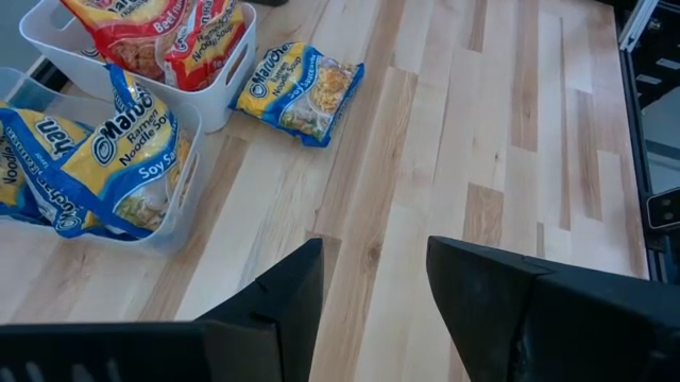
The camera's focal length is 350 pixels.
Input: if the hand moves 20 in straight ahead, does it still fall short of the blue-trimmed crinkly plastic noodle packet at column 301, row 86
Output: no
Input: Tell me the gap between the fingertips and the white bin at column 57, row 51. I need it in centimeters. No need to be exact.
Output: approx. 39 cm
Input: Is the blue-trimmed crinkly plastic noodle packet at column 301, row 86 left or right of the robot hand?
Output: left
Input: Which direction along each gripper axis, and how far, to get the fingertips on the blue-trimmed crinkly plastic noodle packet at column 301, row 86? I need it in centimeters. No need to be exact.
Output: left 6 cm, then up 4 cm, then forward 33 cm
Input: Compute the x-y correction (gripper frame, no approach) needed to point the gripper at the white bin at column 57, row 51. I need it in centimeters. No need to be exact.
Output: left 29 cm, then up 7 cm
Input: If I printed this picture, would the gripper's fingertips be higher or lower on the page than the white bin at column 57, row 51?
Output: lower
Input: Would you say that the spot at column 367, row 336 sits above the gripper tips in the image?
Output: no
